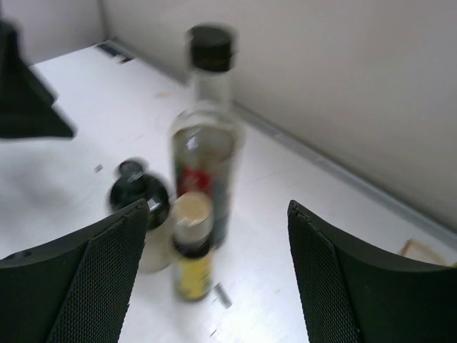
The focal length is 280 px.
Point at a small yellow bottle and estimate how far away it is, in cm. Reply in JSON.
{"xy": [193, 209], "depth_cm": 20.5}
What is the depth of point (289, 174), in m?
0.445
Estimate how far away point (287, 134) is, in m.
0.540
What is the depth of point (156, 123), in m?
0.494
